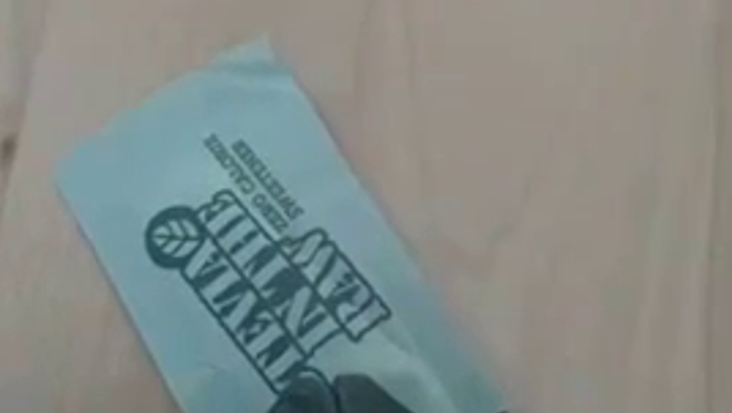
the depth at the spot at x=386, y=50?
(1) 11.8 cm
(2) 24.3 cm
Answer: 1
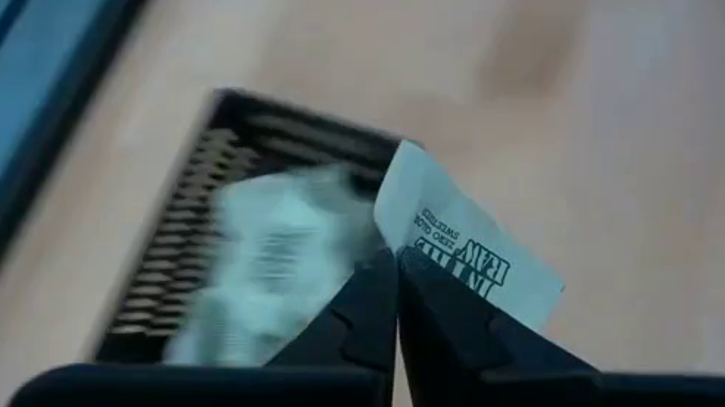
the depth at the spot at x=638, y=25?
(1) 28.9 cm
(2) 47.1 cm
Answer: 1
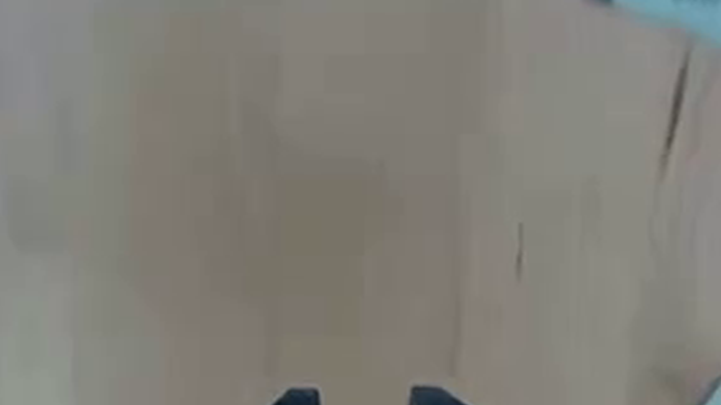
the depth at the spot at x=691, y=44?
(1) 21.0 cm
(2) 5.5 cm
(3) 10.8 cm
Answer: 1
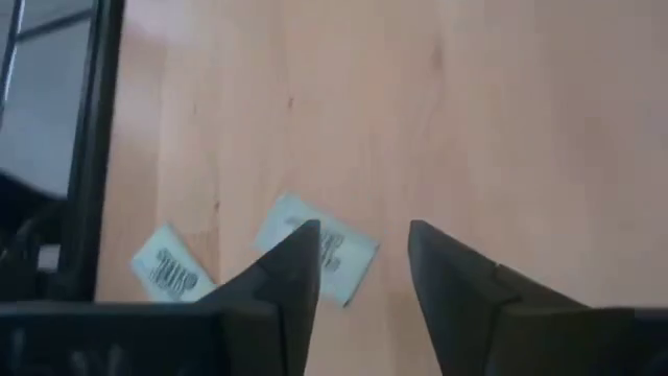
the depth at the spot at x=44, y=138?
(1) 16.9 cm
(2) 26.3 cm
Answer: 2
